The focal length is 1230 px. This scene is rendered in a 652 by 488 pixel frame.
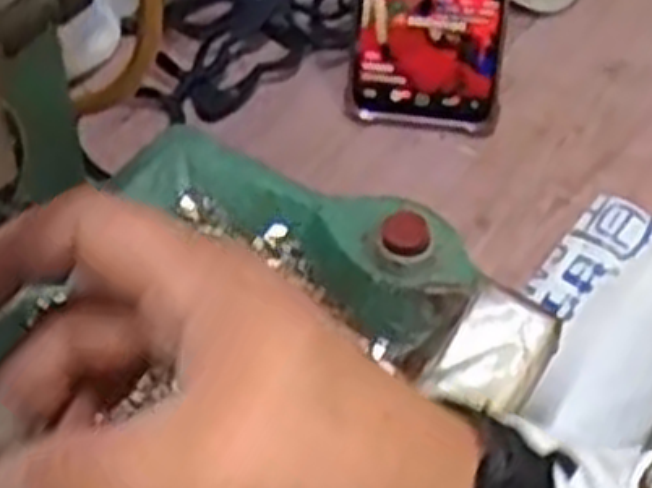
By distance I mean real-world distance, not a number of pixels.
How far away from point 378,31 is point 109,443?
0.39 meters

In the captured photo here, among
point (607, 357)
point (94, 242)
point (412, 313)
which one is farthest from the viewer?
point (607, 357)

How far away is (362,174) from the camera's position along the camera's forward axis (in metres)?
0.63

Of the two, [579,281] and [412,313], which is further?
[579,281]

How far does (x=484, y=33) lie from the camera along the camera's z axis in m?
0.62

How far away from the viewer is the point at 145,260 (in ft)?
0.92

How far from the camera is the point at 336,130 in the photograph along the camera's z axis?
64.6cm

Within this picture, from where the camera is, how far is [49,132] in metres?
0.47

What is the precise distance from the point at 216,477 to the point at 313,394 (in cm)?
2.7

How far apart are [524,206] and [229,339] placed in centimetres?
36.2

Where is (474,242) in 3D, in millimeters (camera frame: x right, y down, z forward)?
(72, -1, 603)

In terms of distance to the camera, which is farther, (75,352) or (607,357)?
(607,357)

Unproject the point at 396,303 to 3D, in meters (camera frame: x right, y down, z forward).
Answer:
(0.028, 0.023, 0.489)

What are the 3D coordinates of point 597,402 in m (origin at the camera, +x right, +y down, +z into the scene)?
(0.118, 0.069, 0.540)

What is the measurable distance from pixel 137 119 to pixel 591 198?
9.41 inches

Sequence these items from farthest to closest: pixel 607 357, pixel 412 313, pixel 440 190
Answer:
pixel 440 190
pixel 607 357
pixel 412 313

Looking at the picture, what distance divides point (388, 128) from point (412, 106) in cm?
1.7

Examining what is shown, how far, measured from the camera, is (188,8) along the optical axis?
0.69 meters

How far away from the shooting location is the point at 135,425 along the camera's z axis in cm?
27.5

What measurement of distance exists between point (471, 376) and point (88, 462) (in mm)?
219

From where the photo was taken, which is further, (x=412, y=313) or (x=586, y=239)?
(x=586, y=239)

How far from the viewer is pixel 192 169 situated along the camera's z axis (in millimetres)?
533

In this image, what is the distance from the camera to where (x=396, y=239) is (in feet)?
1.61
